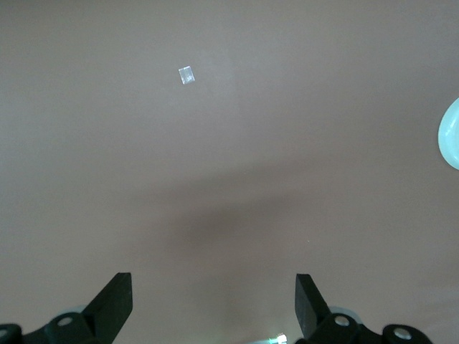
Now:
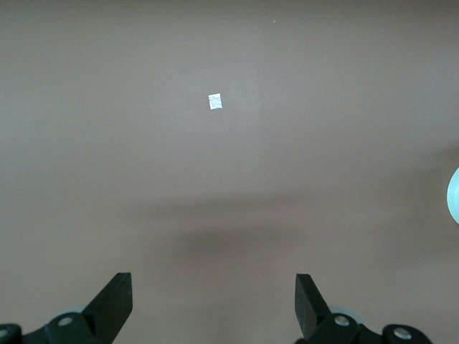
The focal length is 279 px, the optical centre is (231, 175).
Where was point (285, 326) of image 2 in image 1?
[289, 289]
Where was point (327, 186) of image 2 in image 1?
[314, 147]
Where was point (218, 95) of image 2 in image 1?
[188, 68]
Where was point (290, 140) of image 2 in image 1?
[270, 105]
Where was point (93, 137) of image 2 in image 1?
[69, 130]
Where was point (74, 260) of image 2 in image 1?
[74, 255]
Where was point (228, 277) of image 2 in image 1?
[227, 251]
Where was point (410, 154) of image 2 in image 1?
[397, 102]
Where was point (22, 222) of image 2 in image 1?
[16, 225]
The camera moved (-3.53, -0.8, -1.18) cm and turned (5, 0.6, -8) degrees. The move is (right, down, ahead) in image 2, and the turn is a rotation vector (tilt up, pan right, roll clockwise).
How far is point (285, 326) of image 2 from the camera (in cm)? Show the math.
In image 1: (289, 289)
Lens distortion: small
With the camera's turn undone = (289, 289) rotated by (-5, -0.6, 8) degrees = (270, 325)
Parallax in x = 270 − 285 = -15 px
Pixels from centre = 270 − 231 = 39 px
Depth = (focal length × move right − pixels from centre × move ahead) ÷ parallax = (279 × (-3.53) − 39 × (-1.18)) ÷ (-15) = (-984.87 − (-46.02)) ÷ (-15) = -938.85 ÷ (-15) = 62.6 cm
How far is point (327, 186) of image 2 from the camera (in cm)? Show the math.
In image 1: (314, 147)
Lens distortion: small
With the camera's turn undone = (314, 147) rotated by (-5, -0.6, 8) degrees = (312, 183)
Parallax in x = 312 − 327 = -15 px
Pixels from centre = 312 − 231 = 81 px
Depth = (focal length × move right − pixels from centre × move ahead) ÷ parallax = (279 × (-3.53) − 81 × (-1.18)) ÷ (-15) = (-984.87 − (-95.58)) ÷ (-15) = -889.29 ÷ (-15) = 59.3 cm
